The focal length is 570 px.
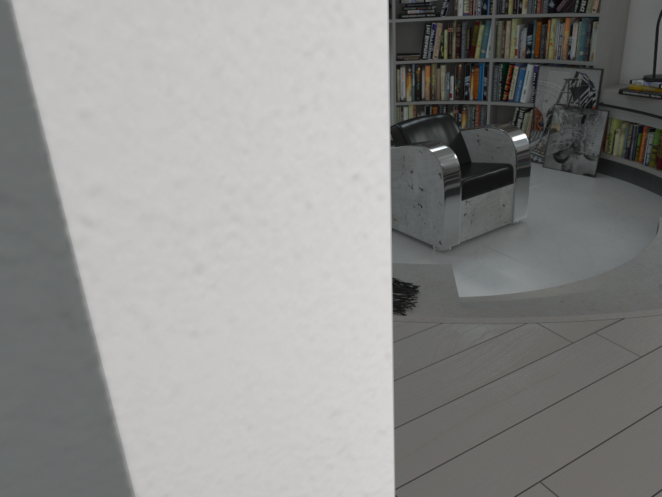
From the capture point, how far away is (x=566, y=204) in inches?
168

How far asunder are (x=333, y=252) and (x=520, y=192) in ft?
12.4

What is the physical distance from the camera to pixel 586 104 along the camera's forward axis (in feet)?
15.8

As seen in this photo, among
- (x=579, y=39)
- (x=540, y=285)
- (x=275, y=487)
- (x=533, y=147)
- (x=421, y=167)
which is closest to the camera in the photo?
(x=275, y=487)

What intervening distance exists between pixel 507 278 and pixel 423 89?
2.90 meters

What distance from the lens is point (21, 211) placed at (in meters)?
0.22

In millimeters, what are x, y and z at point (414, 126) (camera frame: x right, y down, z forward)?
(572, -715, 3914)

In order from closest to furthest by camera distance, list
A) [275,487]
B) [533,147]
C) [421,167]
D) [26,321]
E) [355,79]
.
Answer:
[26,321] < [355,79] < [275,487] < [421,167] < [533,147]

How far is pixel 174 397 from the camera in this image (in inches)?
11.0

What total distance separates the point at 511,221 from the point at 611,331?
2474mm

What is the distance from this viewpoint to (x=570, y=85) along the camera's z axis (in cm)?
487

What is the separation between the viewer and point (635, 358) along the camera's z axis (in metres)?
1.39

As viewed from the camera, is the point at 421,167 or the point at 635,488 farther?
the point at 421,167

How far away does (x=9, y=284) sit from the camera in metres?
0.23

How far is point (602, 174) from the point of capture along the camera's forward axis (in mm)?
4871

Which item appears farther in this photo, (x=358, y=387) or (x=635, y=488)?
(x=635, y=488)

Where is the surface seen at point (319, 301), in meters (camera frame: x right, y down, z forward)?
(-0.01, 0.04, 0.31)

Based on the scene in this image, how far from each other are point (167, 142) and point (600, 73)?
5.12m

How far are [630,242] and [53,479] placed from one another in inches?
153

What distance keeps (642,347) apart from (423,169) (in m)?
2.20

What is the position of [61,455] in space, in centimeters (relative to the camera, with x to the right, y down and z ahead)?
(-12, 10, 26)

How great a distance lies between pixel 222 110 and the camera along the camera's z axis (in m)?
0.25

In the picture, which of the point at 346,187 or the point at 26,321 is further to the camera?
the point at 346,187
